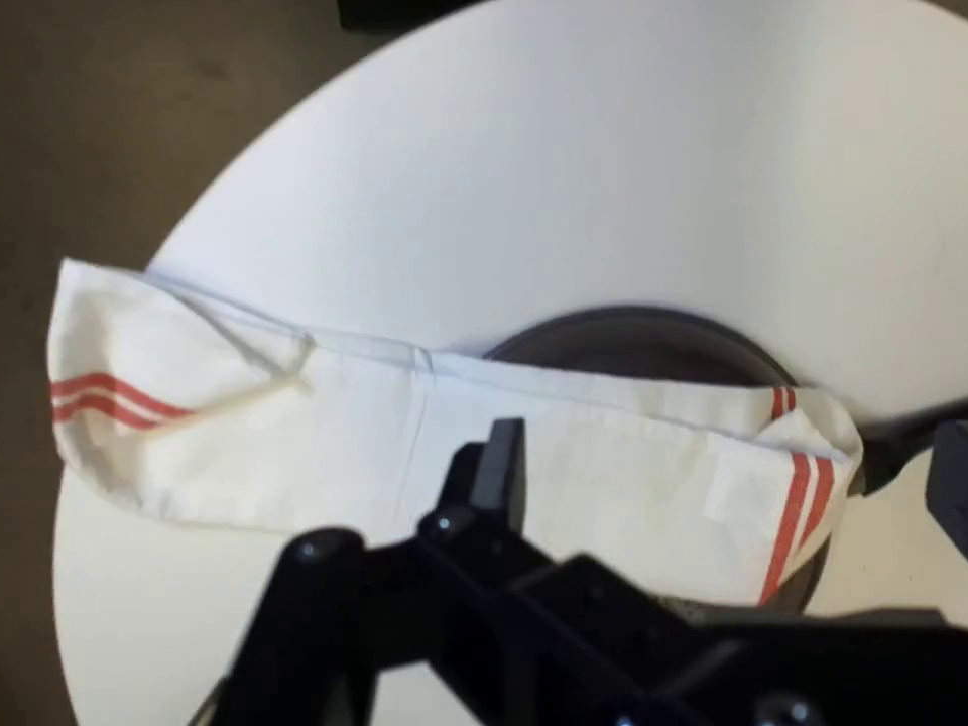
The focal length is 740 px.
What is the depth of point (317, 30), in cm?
122.8
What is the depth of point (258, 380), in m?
0.472
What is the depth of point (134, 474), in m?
0.481
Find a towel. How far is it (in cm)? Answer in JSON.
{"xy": [626, 475], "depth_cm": 47.2}
